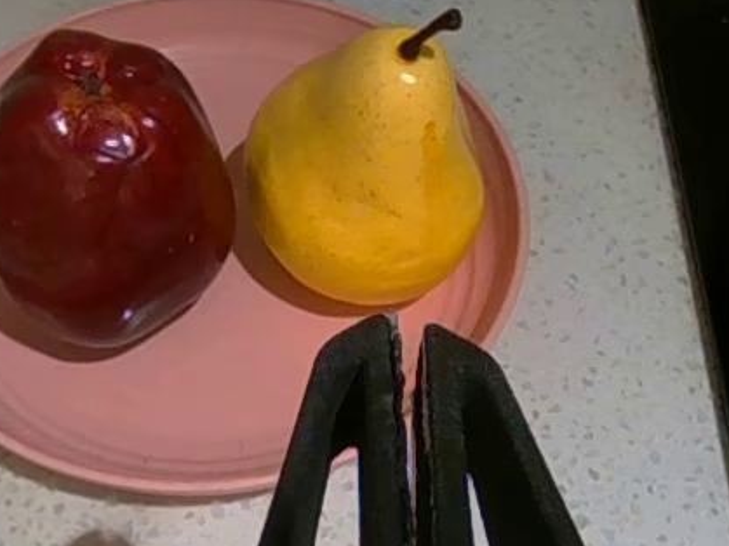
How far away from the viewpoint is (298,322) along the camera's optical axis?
35.5cm

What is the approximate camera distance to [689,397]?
35.6 centimetres

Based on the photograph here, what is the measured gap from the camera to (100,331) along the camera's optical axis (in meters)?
0.317

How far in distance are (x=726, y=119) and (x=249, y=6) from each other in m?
0.178

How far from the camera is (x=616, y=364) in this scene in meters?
0.362

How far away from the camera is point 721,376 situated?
14.15 inches

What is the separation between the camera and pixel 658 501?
0.333 metres

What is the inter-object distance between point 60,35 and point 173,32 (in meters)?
0.119

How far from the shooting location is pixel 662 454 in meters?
0.342

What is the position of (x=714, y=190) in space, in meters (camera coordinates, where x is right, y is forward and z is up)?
(0.120, 0.405, 0.027)

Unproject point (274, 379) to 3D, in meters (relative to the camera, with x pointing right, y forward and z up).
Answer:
(-0.028, 0.342, -0.033)

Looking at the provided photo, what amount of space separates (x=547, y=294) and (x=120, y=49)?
0.523 ft

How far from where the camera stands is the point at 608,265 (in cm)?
38.7

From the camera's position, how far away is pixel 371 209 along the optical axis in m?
0.320

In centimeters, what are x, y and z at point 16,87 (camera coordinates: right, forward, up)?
(-9.0, 29.1, 4.7)

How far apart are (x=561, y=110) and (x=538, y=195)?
1.71 inches

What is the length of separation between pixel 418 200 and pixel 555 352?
77 millimetres

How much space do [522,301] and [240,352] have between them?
0.095m
